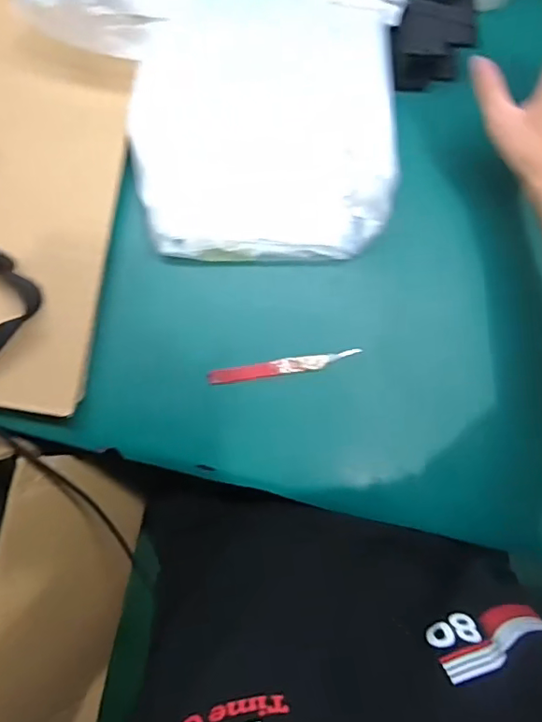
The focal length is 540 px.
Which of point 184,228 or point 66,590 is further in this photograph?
point 66,590

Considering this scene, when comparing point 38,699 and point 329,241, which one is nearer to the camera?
point 329,241

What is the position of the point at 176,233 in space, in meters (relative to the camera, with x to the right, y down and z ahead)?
(-0.087, -0.117, 0.501)

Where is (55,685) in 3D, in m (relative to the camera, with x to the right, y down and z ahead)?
(-0.237, 0.357, 0.596)

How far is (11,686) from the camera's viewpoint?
537mm

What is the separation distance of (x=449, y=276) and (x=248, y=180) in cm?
21.9

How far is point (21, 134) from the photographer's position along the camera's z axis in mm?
495

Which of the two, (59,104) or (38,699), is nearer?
(59,104)

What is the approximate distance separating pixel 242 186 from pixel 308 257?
94 mm

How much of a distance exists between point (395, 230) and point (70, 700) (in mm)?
637

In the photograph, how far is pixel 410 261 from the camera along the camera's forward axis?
1.775 feet

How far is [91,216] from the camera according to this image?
49.6 centimetres

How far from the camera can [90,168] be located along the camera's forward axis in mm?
495

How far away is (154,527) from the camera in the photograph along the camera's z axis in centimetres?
62.0

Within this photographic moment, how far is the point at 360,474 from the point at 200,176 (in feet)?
1.07

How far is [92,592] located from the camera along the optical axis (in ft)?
2.00

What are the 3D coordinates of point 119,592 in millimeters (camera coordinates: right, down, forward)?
(-183, 279, 651)

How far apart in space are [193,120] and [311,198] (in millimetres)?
132

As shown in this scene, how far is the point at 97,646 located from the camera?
64.8 centimetres

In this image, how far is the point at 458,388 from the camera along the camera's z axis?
524 millimetres

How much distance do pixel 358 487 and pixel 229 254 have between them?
258 mm
